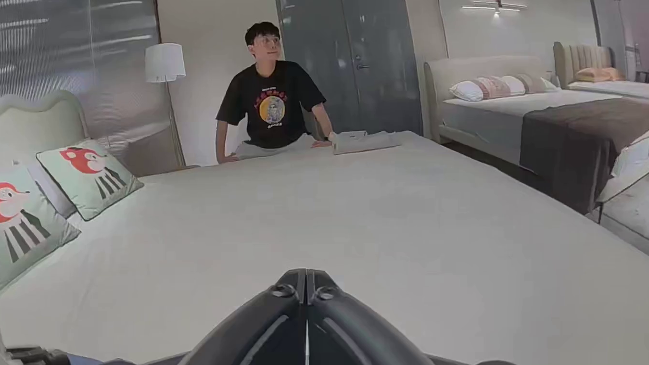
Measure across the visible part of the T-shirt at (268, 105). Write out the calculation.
True span: about 52.5 cm
Endpoints: (249, 136), (295, 63)
Apparent span = sqrt((295 - 249)^2 + (136 - 63)^2) = 86 px
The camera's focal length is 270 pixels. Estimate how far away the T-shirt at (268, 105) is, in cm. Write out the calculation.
Depth = focal length * true span / apparent span = 270 * 52.5 / 86 = 164.8 cm
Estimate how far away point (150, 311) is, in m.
0.373
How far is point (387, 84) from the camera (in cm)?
292.8
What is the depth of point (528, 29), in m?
2.736
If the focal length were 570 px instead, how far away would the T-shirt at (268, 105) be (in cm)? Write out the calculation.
Depth = focal length * true span / apparent span = 570 * 52.5 / 86 = 348.0 cm
